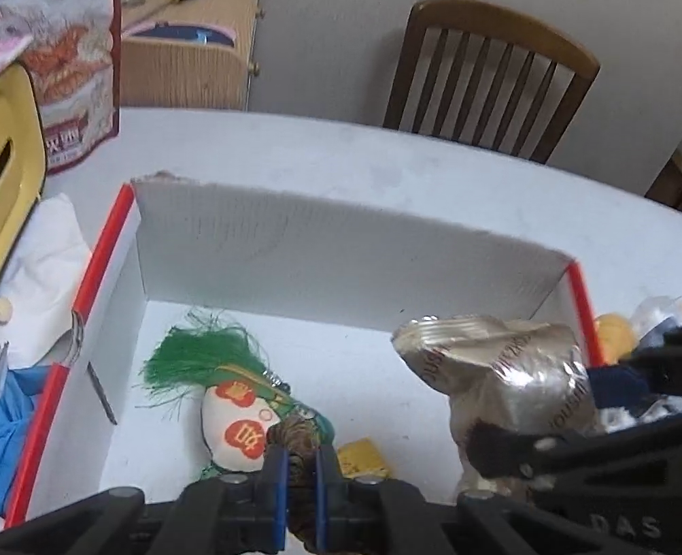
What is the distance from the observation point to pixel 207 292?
1.020ft

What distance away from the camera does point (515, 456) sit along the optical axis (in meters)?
0.143

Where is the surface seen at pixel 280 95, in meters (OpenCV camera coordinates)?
(-0.125, -0.392, 1.022)

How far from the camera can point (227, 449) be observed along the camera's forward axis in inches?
9.14

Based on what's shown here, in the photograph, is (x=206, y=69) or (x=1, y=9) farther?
(x=206, y=69)

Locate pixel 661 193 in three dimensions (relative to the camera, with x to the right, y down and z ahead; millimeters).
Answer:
(937, -273, 1236)

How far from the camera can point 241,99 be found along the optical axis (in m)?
0.469

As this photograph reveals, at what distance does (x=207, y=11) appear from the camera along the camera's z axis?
0.562m

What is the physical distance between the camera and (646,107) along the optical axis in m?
1.012

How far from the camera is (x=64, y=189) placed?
37.2 cm

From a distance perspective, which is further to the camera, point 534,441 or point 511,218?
point 511,218

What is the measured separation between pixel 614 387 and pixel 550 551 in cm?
11.5

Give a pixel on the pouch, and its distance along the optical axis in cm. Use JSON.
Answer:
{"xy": [506, 378], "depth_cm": 15.8}

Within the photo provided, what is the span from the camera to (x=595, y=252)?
44.8 centimetres

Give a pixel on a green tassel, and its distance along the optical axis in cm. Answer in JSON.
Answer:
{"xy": [205, 355], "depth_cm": 29.4}

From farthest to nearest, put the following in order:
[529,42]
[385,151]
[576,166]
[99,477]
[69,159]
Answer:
[576,166] > [529,42] > [385,151] > [69,159] > [99,477]

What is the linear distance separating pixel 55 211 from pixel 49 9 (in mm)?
165

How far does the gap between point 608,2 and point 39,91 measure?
103.4cm

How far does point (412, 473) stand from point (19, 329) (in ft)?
0.890
